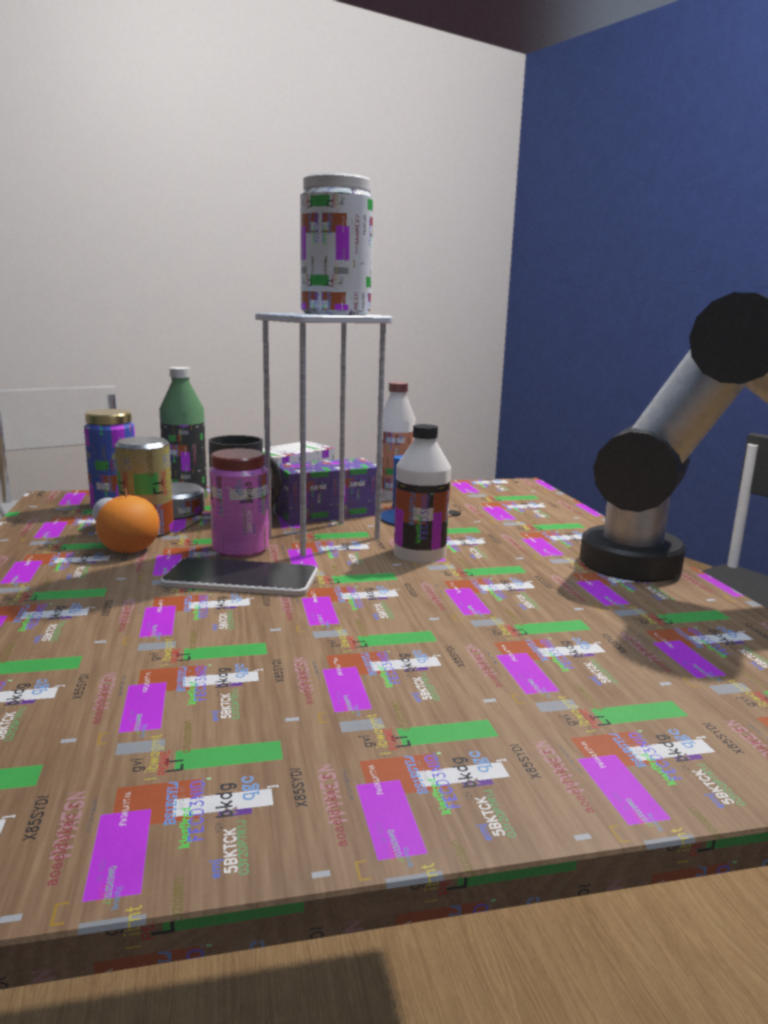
How far off is the jar @ 239,502 from whoever took this picture? (in m)
Answer: 0.856 meters.
i need the depth for the bottle @ 184,429
(in m)
Answer: 1.079 meters.
camera to the surface at 188,466 distance pls
(in m)
Answer: 1.096 meters.
Between the surface at 353,444 and the surface at 331,185, what's closest to the camera?
Answer: The surface at 331,185.
Which is nearest the camera out of the surface at 483,314 and the surface at 282,507?
Answer: The surface at 282,507.
Measured from the camera, is the surface at 35,810 farther than the can @ 147,475? (yes/no)
Answer: No.
How far away from the viewer does the surface at 574,561 sit? (in m)
Answer: 0.903 meters.
